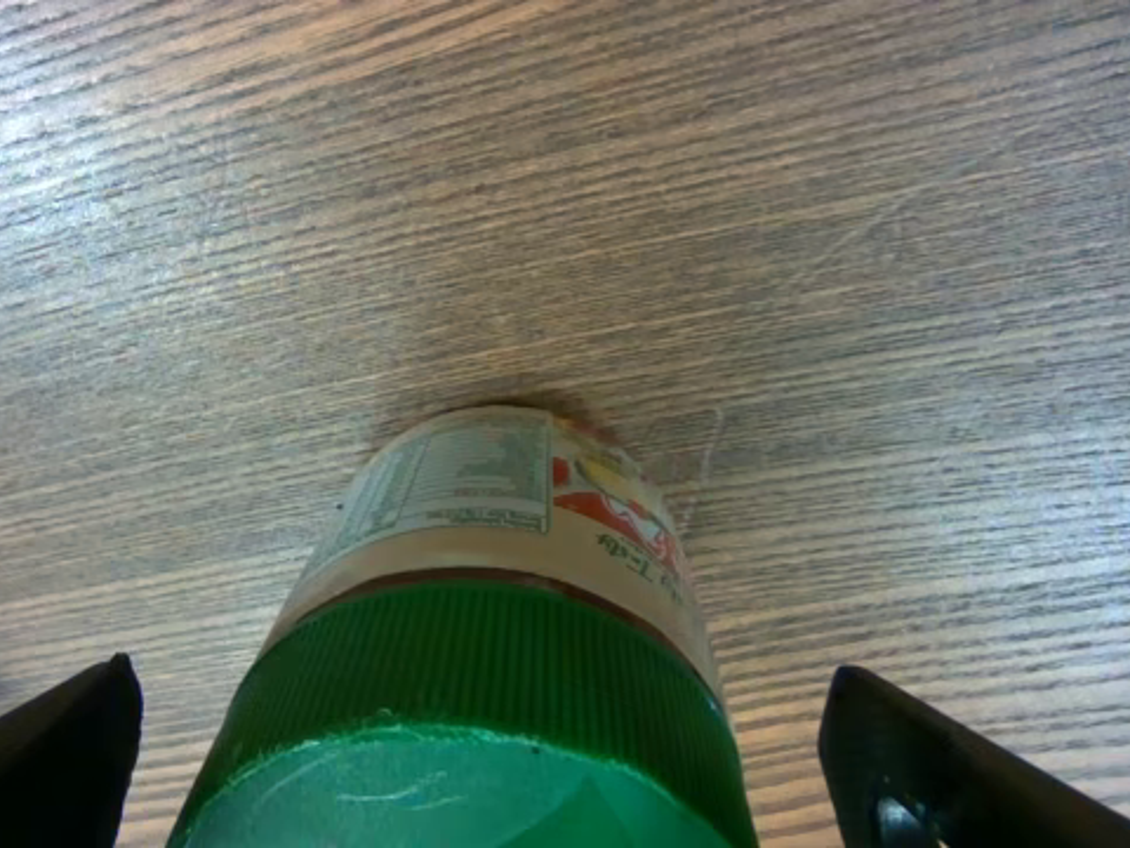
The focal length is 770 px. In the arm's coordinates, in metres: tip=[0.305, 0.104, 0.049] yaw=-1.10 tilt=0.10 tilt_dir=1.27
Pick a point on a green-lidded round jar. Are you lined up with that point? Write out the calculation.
Green-lidded round jar: at (479, 707)
Spot straight below the gripper: (503, 490)
Error right in the picture ≈ 0.001 m
Error up in the picture ≈ 0.016 m (measured in the arm's xy plane; from this camera angle, the point appears below the landing spot)
Picture right, in the arm's axes = (cos(yaw), sin(yaw)) = (cos(-1.10), sin(-1.10)) = (0.454, -0.891)
Picture up, in the arm's axes = (-sin(yaw), cos(yaw)) = (0.891, 0.454)
Move = error right · picture right + error up · picture up = 0.001 · (0.454, -0.891) + 0.016 · (0.891, 0.454) = (0.015, 0.006) m
Goal = tip + move = (0.305, 0.104) + (0.015, 0.006) = (0.320, 0.110) m
Distance to move = √(0.015² + 0.006²) = 0.016 m
Lined up (within 0.02 m)? 0.016 < 0.02, so yes
